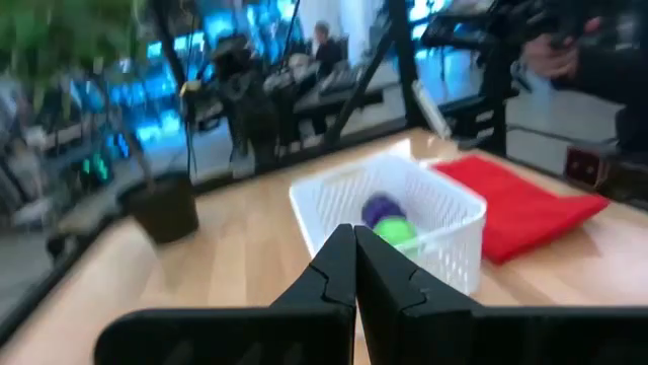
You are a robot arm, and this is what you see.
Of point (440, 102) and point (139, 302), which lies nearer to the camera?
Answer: Checking point (440, 102) against point (139, 302), the one with less depth is point (139, 302).
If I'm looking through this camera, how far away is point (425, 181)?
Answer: The range from the camera to point (425, 181) is 14.0in.
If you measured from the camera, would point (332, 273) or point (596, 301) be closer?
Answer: In the comparison between point (332, 273) and point (596, 301), the closer to the camera is point (332, 273).
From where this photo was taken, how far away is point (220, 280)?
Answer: The z-distance from the camera to point (220, 280) is 16.5in.
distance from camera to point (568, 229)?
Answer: Relative to the camera, point (568, 229) sits at a depth of 13.4in.
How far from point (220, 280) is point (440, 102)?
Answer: The Euclidean distance from point (440, 102) to point (220, 280) measures 26.6in.
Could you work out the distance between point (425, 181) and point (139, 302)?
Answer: The estimated distance from point (139, 302) to point (425, 181) is 15.3in.
